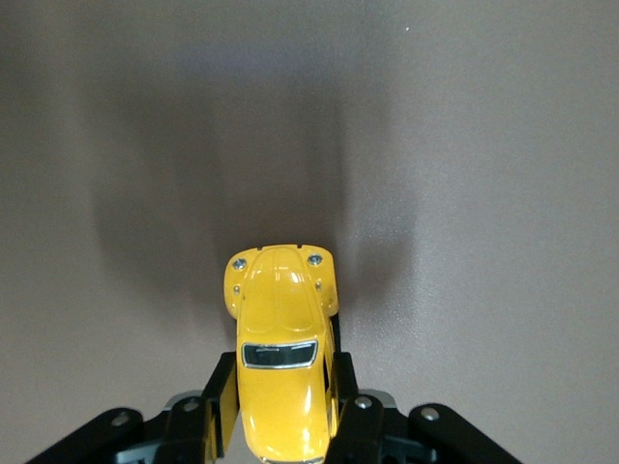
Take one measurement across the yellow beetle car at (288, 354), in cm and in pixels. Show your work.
Actual span ≈ 3.7 cm
Edge pixels: (237, 354), (333, 354)
Span in pixels = 333 − 237 = 96 px
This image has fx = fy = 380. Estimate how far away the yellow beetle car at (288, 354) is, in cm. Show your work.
Depth = focal length × actual span / span in pixels = 380 × 3.7 / 96 = 14.6 cm
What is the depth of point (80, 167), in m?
0.15
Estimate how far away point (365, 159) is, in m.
0.15
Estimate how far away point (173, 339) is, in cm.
16.8
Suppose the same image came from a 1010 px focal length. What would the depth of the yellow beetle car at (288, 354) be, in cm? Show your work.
Depth = focal length × actual span / span in pixels = 1010 × 3.7 / 96 = 38.9 cm
